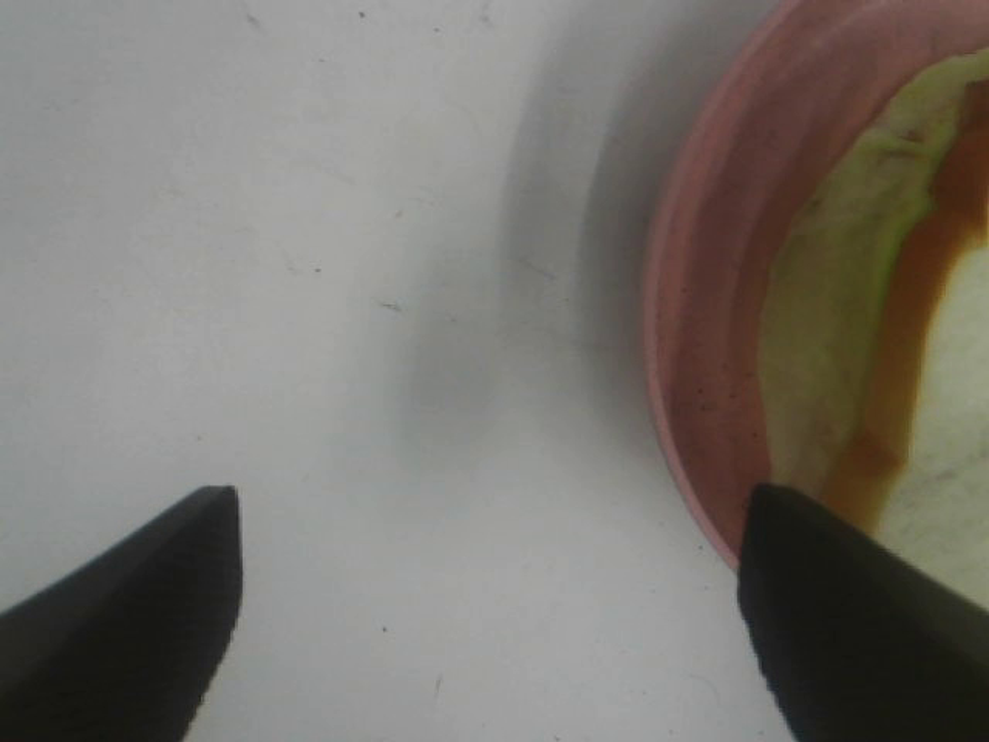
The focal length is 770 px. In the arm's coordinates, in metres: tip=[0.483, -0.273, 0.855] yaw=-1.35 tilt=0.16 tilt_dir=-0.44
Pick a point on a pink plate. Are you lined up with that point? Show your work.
Pink plate: at (822, 65)
Spot straight below the gripper: (451, 364)
Gap right in the image ≈ 0.097 m
Gap up in the image ≈ 0.083 m
Image right, in the arm's axes = (cos(yaw), sin(yaw)) = (cos(-1.35), sin(-1.35)) = (0.219, -0.976)
Image up, in the arm's axes = (-sin(yaw), cos(yaw)) = (0.976, 0.219)
Move = gap right × image right + gap up × image up = 0.097 × (0.219, -0.976) + 0.083 × (0.976, 0.219) = (0.102, -0.076) m
New position = tip + move = (0.483, -0.273) + (0.102, -0.076) = (0.585, -0.349) m
Length of the move = √(0.102² + (-0.076)²) = 0.127 m
Lined up (within 0.02 m)? 0.127 ≥ 0.02, so no
